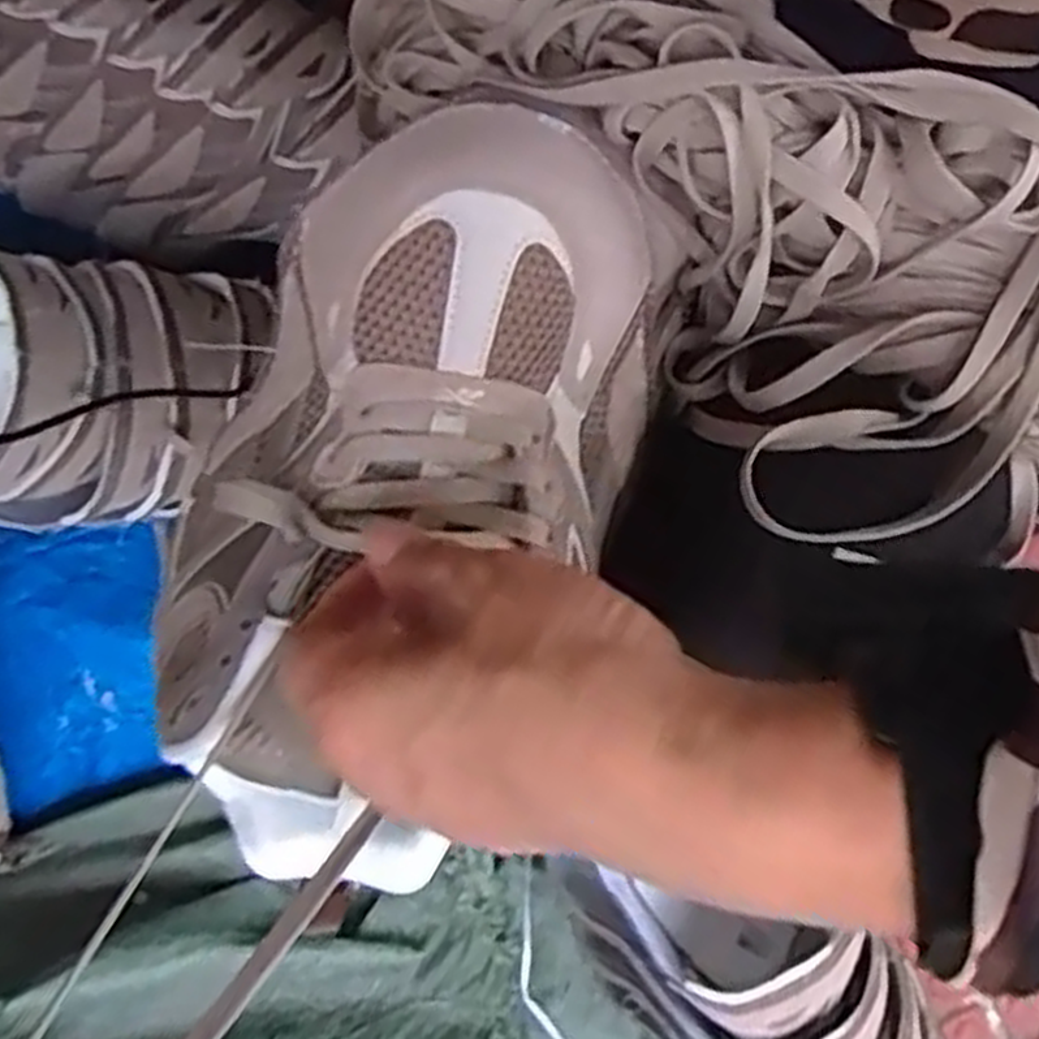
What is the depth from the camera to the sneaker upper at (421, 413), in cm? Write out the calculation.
Edges: (549, 116), (262, 877)
Real span across the line of sight ≈ 25.1 cm
Apparent span = sqrt((549 - 262)^2 + (877 - 116)^2) = 813 px
Focal length ≈ 1040 px
Distance = focal length * real span / apparent span = 1040 * 25.1 / 813 = 32.1 cm
